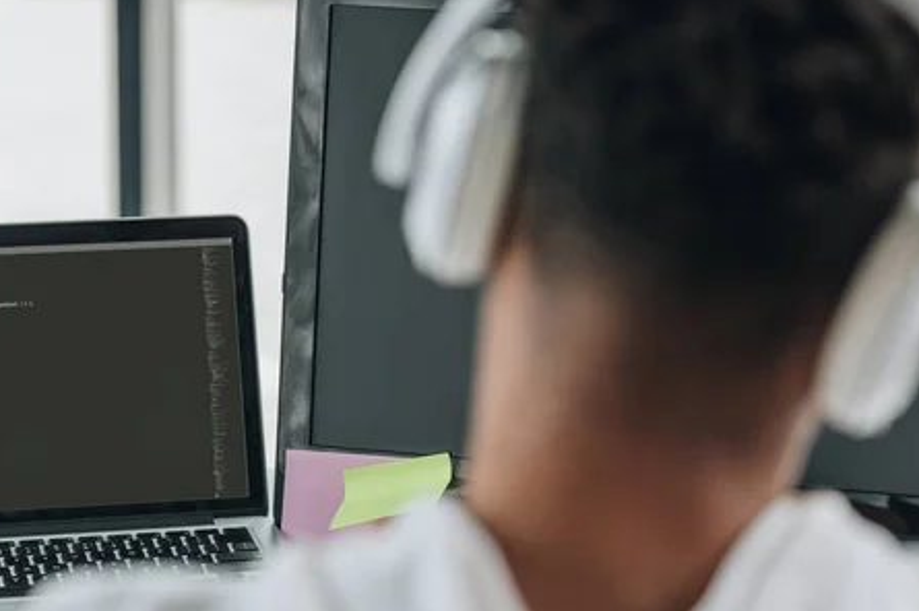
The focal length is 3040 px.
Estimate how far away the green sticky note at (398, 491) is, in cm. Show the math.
Endpoints: (329, 528), (449, 455)
Real size ≈ 9.0 cm
Size in pixels = √((449 − 329)² + (528 − 455)²) = 140 px
Distance from the camera = focal length × real size ÷ size in pixels = 3040 × 9.0 ÷ 140 = 195.4 cm
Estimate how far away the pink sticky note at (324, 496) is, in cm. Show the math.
Endpoints: (285, 458), (400, 458)
Real size ≈ 7.5 cm
Size in pixels = 400 − 285 = 115 px
Distance from the camera = focal length × real size ÷ size in pixels = 3040 × 7.5 ÷ 115 = 198.3 cm
